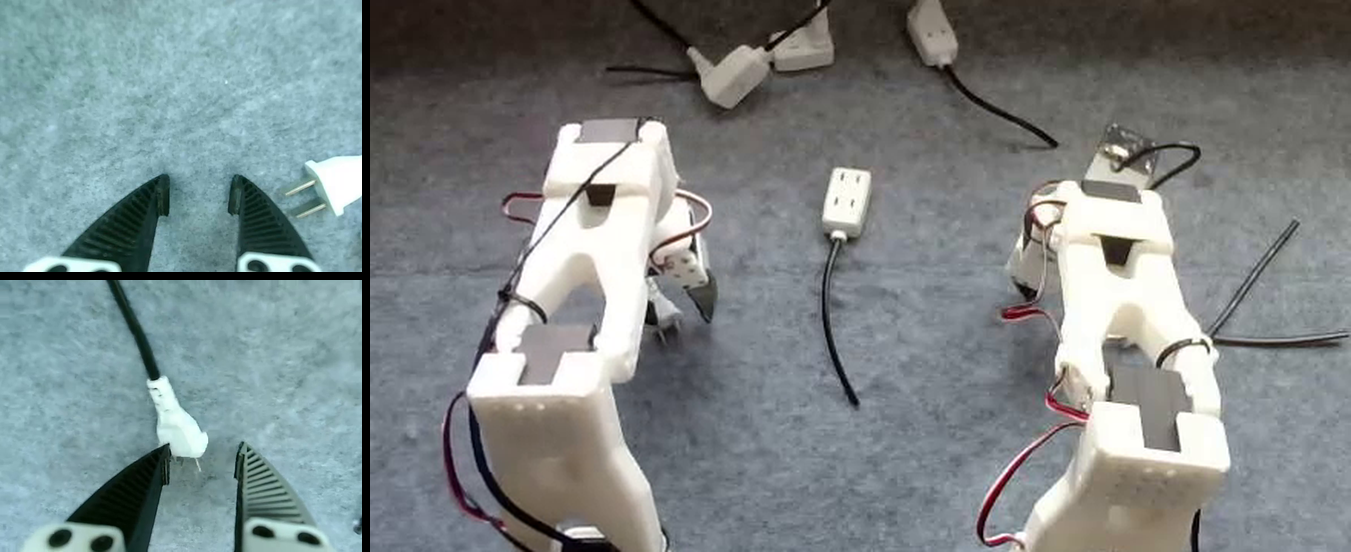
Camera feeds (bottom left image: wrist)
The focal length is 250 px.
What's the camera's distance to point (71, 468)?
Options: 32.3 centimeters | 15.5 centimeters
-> 15.5 centimeters
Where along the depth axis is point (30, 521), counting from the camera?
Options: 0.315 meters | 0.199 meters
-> 0.199 meters
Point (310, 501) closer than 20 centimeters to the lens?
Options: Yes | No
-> Yes
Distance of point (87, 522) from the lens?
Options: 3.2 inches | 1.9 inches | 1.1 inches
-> 3.2 inches
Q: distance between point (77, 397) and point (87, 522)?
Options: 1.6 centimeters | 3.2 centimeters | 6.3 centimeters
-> 6.3 centimeters
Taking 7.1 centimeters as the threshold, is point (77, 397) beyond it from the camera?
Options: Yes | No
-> Yes
